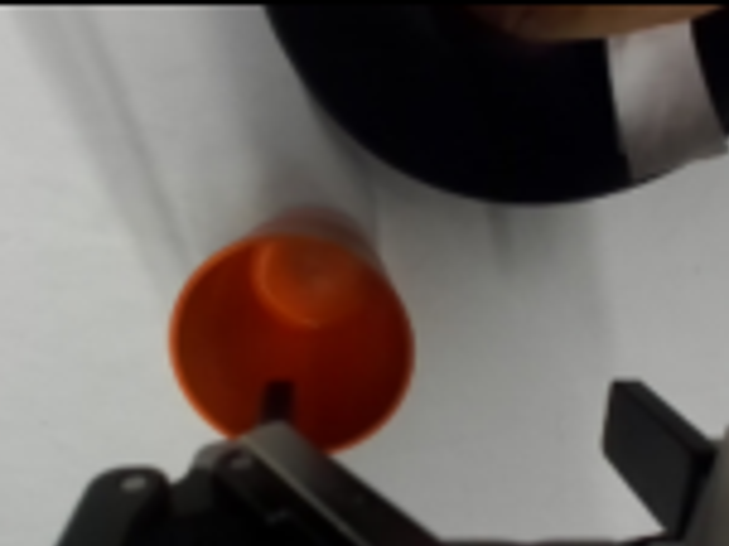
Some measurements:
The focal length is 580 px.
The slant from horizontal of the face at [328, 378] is 79 degrees.
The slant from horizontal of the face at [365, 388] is 82 degrees.
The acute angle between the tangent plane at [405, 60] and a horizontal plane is 54 degrees.
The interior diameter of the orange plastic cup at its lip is 0.073 m.
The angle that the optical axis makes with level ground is 73 degrees.
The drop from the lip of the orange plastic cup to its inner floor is 0.078 m.
